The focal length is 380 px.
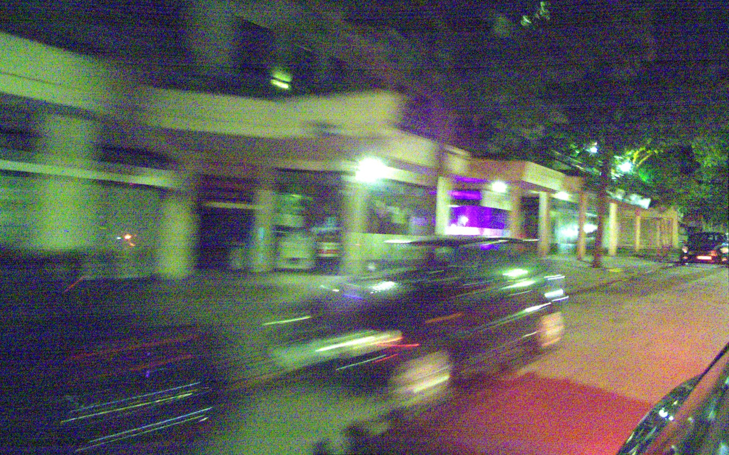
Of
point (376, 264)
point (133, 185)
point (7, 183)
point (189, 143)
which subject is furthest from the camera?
point (189, 143)

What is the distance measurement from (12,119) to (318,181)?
609cm

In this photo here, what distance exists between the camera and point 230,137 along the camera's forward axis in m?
6.89

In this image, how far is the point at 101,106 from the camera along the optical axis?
4.88 m

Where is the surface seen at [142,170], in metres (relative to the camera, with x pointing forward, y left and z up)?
(6.77, 3.90, 0.92)

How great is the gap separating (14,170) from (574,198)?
833 inches

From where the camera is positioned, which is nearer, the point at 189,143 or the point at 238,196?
the point at 189,143

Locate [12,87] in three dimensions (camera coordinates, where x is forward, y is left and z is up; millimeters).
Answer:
(4179, 3850, 1453)

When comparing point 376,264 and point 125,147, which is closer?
point 376,264

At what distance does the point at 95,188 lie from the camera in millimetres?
6475

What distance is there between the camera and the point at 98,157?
6572mm

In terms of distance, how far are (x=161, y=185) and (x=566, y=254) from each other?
1715cm

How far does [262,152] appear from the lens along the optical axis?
324 inches

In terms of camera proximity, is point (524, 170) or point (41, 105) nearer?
point (41, 105)

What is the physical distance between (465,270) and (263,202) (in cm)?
607

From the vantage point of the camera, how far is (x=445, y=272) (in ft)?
18.4

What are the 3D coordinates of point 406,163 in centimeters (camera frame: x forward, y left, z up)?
(862, -106, 132)

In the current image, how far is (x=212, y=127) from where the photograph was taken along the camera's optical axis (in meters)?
6.55

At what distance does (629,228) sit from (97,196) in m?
31.1

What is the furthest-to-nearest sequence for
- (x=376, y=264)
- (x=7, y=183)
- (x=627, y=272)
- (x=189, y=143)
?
1. (x=627, y=272)
2. (x=189, y=143)
3. (x=7, y=183)
4. (x=376, y=264)

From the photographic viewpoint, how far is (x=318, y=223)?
33.2 feet

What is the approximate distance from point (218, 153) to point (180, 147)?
1653mm

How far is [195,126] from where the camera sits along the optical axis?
6507mm
